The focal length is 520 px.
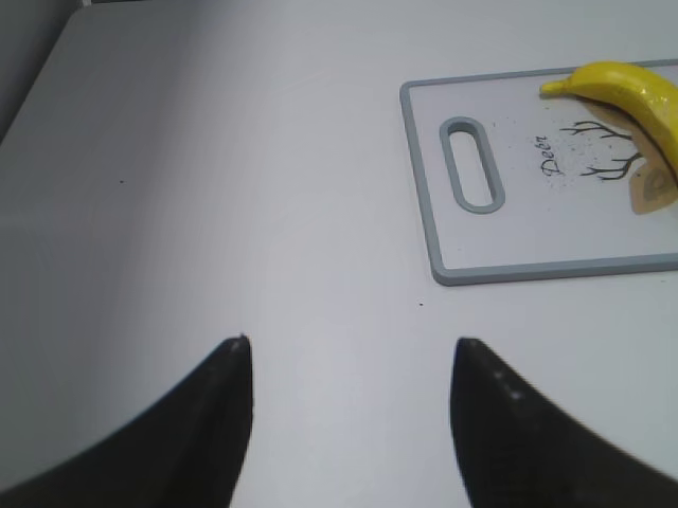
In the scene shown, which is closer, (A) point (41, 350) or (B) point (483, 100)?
(A) point (41, 350)

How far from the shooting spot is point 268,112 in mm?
510

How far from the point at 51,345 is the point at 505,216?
353 mm

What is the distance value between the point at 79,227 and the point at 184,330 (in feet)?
0.48

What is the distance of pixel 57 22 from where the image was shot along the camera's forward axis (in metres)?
0.63

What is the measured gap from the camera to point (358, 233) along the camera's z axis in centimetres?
41.8

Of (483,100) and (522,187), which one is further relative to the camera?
(483,100)

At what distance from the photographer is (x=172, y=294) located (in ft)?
1.30

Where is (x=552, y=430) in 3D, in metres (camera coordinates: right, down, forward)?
(0.033, 0.030, 0.081)

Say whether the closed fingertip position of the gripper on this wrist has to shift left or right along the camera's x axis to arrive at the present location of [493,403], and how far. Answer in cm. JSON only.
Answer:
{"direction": "right", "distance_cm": 2.5}

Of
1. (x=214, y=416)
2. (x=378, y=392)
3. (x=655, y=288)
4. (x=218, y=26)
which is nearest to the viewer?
(x=214, y=416)

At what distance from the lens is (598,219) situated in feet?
1.32

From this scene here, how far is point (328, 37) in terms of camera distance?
0.58 metres

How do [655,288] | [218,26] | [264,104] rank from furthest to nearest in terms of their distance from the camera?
1. [218,26]
2. [264,104]
3. [655,288]

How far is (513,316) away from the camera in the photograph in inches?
14.47

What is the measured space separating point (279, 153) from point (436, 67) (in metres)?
0.19

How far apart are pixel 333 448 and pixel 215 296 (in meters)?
0.14

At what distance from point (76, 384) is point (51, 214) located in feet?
0.55

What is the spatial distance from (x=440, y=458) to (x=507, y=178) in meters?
0.23

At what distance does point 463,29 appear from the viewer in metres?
0.57

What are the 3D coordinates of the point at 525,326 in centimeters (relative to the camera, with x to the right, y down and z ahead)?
(12.8, 6.1, 36.3)

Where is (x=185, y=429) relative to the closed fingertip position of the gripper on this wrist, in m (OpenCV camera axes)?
(-0.026, -0.004, -0.041)

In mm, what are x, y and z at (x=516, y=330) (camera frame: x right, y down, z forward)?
(121, 64, 361)

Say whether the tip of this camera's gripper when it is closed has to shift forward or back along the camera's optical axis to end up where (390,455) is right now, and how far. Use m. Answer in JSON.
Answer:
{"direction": "forward", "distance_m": 0.199}

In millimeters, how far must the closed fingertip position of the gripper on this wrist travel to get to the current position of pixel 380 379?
236

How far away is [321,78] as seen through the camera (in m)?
0.54

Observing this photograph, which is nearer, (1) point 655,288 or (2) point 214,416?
(2) point 214,416
